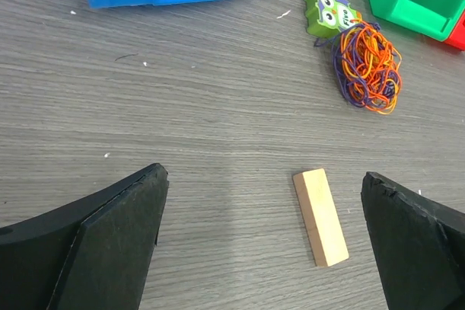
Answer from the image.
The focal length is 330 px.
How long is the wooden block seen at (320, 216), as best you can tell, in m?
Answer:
0.074 m
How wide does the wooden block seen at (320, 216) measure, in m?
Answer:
0.028 m
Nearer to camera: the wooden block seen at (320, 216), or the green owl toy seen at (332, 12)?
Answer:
The wooden block
